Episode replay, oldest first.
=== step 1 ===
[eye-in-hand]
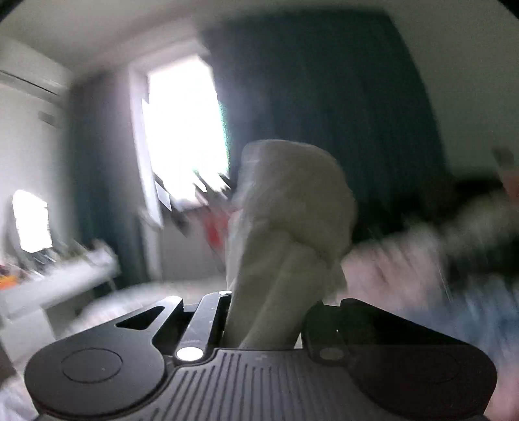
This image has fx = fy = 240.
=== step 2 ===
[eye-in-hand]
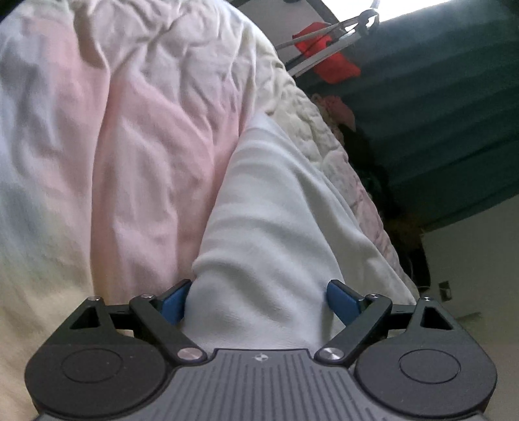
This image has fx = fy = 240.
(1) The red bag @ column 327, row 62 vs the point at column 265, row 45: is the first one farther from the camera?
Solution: Yes
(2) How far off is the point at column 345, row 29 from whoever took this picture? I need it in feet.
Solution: Roughly 2.6 feet
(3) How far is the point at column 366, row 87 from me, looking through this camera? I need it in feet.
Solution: Roughly 3.8 feet
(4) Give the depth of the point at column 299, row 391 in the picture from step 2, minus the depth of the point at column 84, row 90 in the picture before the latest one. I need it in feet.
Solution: -5.4 feet
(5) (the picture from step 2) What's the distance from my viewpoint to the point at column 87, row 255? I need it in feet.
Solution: Roughly 0.4 feet
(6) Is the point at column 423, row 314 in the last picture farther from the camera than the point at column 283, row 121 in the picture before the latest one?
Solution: No
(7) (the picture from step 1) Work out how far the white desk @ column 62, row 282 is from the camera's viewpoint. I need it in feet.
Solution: Roughly 3.4 feet
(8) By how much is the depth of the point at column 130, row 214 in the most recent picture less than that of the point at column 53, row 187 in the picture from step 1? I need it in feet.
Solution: 4.4 feet
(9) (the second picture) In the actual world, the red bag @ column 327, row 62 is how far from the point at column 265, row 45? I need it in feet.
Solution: Roughly 2.5 feet
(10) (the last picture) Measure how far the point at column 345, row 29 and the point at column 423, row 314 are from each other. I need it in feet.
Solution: Roughly 3.9 feet
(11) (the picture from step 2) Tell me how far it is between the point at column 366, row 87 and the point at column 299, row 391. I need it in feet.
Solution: Roughly 5.1 feet
